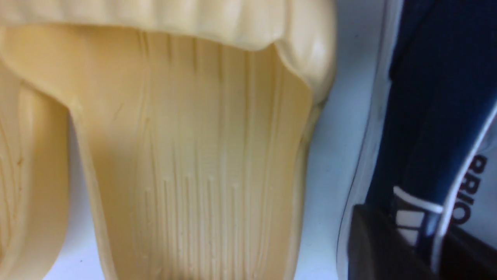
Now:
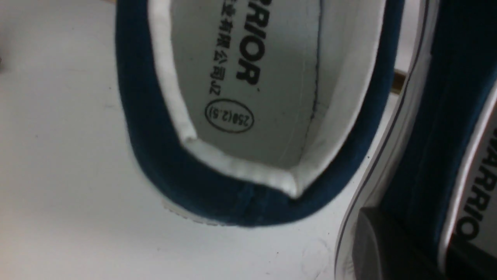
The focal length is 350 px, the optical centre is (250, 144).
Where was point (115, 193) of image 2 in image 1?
out of view
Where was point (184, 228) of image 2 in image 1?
out of view
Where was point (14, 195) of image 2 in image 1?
out of view
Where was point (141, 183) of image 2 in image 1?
out of view
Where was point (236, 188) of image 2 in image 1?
moved
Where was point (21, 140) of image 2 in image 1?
out of view
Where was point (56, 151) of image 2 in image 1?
out of view
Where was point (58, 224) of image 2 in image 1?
out of view
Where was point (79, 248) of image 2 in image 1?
out of view
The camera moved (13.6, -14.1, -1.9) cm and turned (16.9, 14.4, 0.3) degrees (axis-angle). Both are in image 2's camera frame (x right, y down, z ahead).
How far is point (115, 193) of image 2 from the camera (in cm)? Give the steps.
Match in image 1: out of view, so can't triangulate
Depth by eye ≈ 19.7 cm
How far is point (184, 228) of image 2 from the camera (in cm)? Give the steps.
Match in image 1: out of view, so can't triangulate
Depth by eye ≈ 20.2 cm
